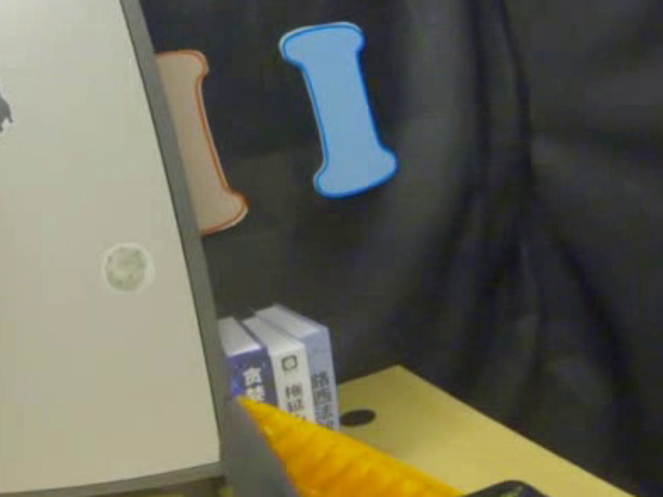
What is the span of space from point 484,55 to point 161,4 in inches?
23.97

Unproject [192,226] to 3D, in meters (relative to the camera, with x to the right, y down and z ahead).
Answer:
(-0.119, -0.021, 0.457)

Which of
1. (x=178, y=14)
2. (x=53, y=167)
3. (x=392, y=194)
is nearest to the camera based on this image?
(x=53, y=167)

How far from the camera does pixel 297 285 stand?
0.893 m

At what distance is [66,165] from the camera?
406 millimetres

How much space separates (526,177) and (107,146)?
86.1 cm

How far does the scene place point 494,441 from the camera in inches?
28.04

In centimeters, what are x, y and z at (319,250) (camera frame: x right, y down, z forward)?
(-1.9, 0.3, 89.7)

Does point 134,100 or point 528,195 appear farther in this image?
point 528,195

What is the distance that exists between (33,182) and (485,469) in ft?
2.165

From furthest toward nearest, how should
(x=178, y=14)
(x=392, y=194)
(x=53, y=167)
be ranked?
1. (x=392, y=194)
2. (x=178, y=14)
3. (x=53, y=167)

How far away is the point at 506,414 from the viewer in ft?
3.818

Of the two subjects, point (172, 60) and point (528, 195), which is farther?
point (528, 195)

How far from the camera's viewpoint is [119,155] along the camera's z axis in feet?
1.390

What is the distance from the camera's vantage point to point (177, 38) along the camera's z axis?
75.1cm

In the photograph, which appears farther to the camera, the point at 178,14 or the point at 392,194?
the point at 392,194

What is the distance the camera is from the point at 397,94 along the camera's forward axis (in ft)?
2.994

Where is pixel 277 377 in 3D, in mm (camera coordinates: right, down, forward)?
(-46, 144, 533)

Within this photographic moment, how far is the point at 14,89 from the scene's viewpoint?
0.381 metres

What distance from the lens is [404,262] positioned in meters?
0.967

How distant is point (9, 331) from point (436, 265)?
0.755 m

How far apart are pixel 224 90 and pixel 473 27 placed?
1.704 feet

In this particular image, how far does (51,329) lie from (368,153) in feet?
2.059
